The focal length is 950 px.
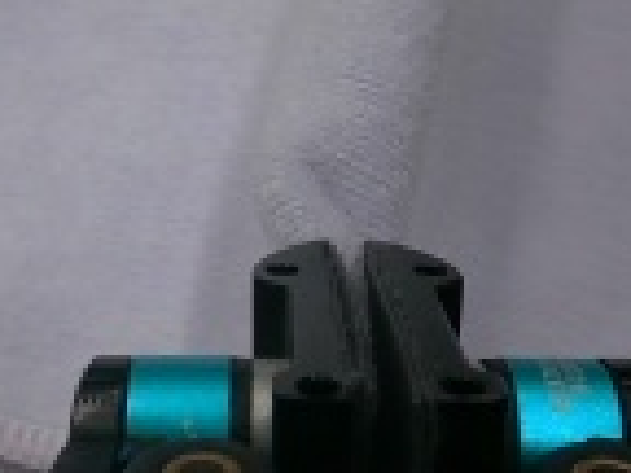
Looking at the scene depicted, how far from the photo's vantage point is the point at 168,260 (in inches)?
7.53

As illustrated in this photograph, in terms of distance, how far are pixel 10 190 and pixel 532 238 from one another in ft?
0.355

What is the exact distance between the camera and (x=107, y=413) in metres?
0.086

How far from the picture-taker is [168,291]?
7.41 inches

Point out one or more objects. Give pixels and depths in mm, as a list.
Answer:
- cloth [203,37]: 216 mm

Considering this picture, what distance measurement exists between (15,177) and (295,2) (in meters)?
0.076

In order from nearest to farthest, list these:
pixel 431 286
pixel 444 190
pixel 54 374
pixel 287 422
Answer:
pixel 287 422 < pixel 431 286 < pixel 54 374 < pixel 444 190

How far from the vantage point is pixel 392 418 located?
3.44 inches

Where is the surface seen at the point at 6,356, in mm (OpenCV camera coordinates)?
(-59, 23, 177)

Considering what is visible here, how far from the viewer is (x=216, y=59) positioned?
214 millimetres

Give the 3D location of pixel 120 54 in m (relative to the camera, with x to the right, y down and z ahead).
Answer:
(-0.044, -0.041, 0.213)

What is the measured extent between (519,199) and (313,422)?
5.14 inches

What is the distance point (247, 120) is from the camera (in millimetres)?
207

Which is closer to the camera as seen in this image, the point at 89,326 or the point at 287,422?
the point at 287,422

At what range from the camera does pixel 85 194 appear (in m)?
0.197

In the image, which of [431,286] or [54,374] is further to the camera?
[54,374]

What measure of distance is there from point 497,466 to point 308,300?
3.0 centimetres

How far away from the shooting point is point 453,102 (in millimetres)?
212
